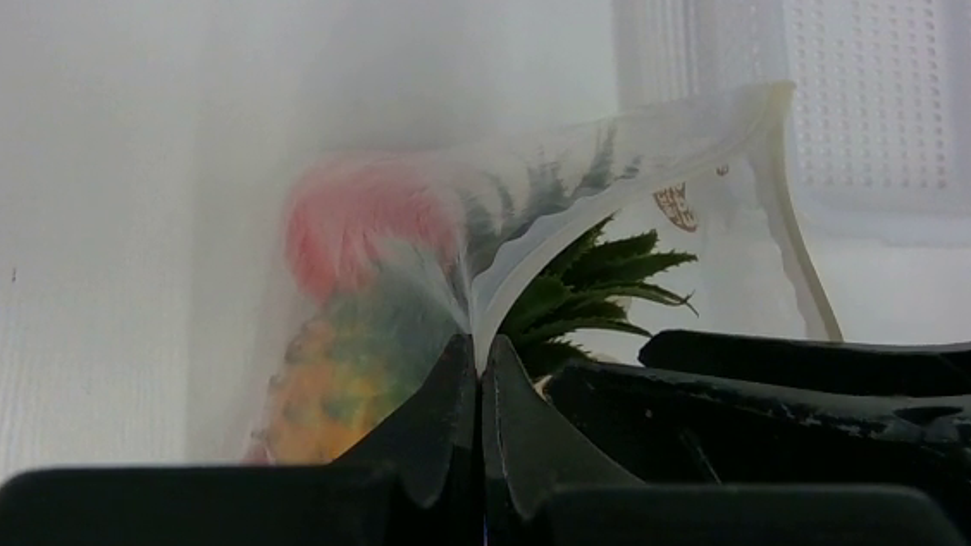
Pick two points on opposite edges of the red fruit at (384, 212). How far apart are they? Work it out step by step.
True size ≈ 8.9 cm
Endpoints: (285, 243), (440, 195)
Apparent size = √((440 - 285)² + (243 - 195)²) = 162 px
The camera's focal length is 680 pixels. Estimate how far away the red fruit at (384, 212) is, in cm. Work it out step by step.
Distance = focal length × true size / apparent size = 680 × 8.9 / 162 = 37.4 cm
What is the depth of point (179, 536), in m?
0.032
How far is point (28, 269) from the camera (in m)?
0.336
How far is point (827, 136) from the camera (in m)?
0.452
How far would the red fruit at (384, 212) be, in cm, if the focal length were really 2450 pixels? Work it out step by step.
Distance = focal length × true size / apparent size = 2450 × 8.9 / 162 = 134.6 cm
